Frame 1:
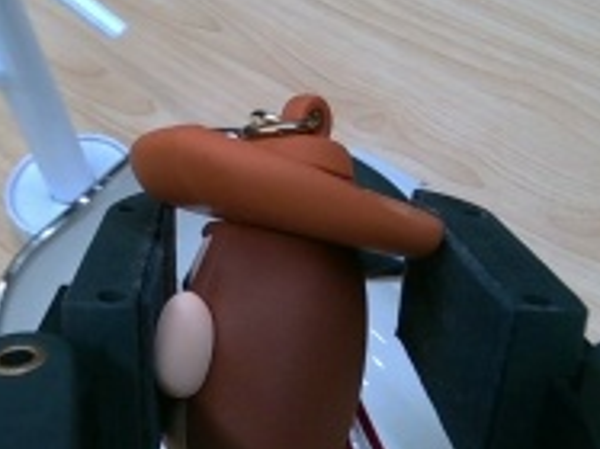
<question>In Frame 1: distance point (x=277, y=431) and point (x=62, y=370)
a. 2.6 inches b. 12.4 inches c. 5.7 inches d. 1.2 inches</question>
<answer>d</answer>
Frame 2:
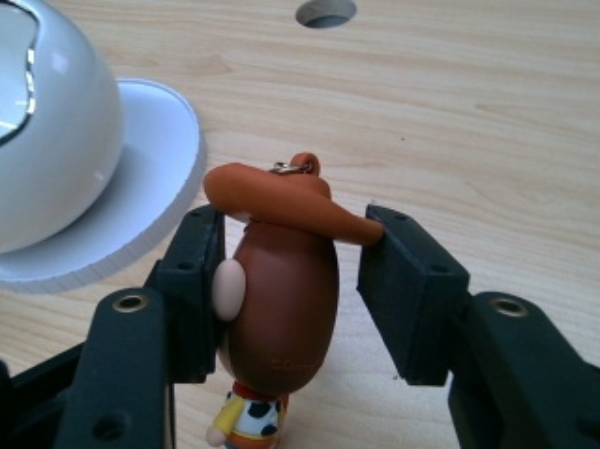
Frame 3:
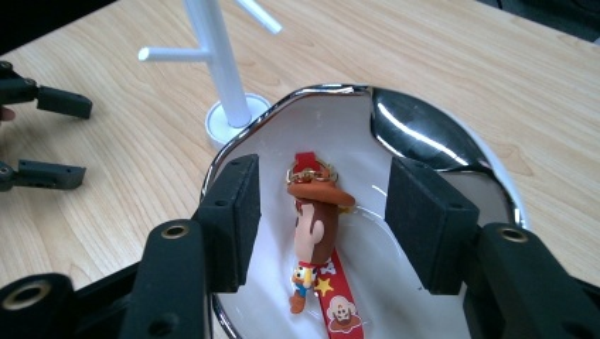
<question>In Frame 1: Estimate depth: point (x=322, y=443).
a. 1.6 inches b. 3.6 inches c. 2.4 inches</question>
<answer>b</answer>
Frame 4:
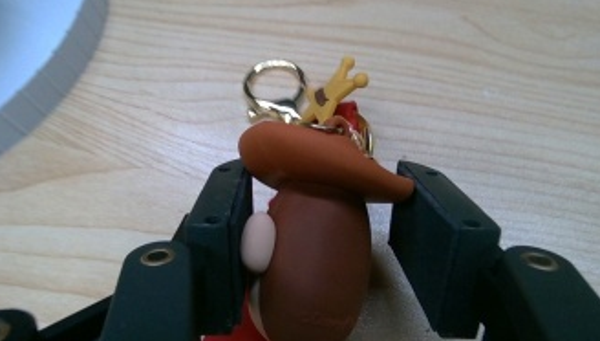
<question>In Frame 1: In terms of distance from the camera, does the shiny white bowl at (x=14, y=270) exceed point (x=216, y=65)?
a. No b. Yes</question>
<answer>a</answer>
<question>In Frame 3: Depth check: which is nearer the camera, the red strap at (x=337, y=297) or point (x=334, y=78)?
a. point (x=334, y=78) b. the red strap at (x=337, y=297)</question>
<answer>b</answer>
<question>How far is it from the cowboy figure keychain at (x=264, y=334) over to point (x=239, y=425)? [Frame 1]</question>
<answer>0.5 inches</answer>
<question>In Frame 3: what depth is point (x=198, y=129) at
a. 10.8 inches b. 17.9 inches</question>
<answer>a</answer>
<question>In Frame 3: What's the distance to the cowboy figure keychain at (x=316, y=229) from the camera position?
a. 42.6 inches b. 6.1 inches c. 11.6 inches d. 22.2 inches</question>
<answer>b</answer>
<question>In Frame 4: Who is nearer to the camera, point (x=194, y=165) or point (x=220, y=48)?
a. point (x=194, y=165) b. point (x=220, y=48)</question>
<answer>a</answer>
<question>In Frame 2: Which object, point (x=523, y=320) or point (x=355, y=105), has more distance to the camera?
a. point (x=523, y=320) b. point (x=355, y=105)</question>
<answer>b</answer>
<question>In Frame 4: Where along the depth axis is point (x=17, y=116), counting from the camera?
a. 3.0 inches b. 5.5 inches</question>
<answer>b</answer>
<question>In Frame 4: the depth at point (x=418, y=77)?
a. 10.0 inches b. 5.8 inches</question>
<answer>b</answer>
